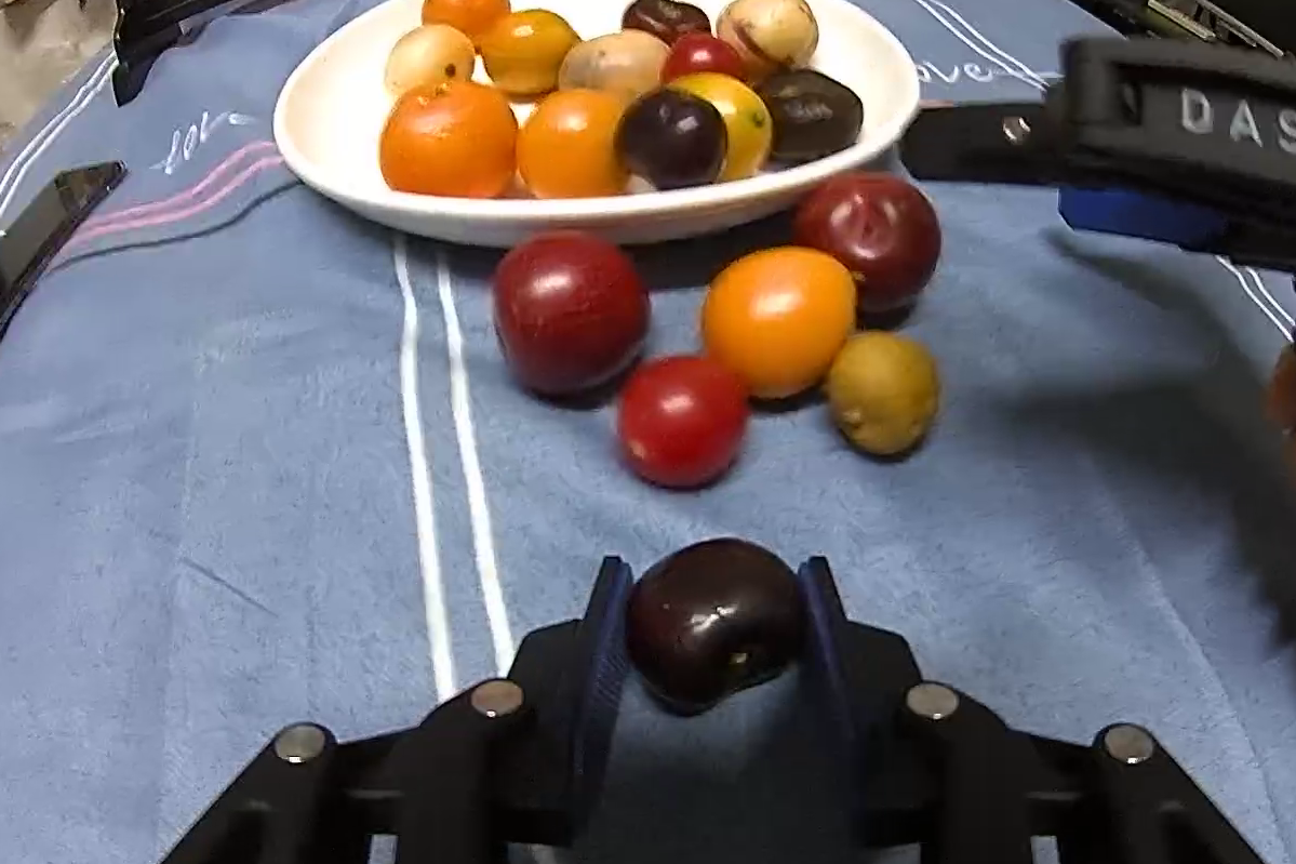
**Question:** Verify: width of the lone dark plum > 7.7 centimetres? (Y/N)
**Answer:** N

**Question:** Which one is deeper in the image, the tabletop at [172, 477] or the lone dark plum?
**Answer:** the tabletop

